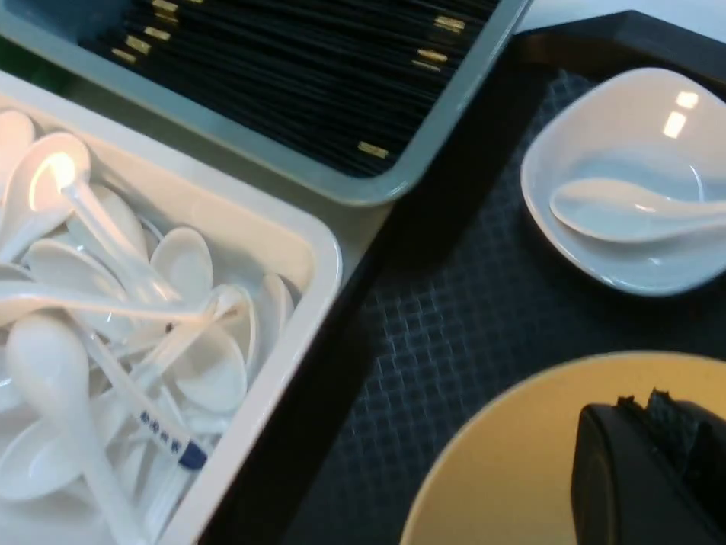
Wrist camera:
1. From where this photo was taken, how far away is pixel x=305, y=478?
0.393 meters
2. What's farther from the viewpoint: pixel x=681, y=453 or pixel x=627, y=325?
Pixel x=627, y=325
3. Is the camera more than 0.3 meters away from pixel x=24, y=315?
Yes
4. what is distance of pixel x=668, y=445 to the camera
0.101 meters
5. Please report the distance between the lens and pixel x=567, y=468.
0.350 meters
6. How far into the scene is pixel x=167, y=484, counting from the camera?
0.376 meters
7. Give the 3D distance separating pixel x=681, y=453 and pixel x=627, y=325.
0.312 meters
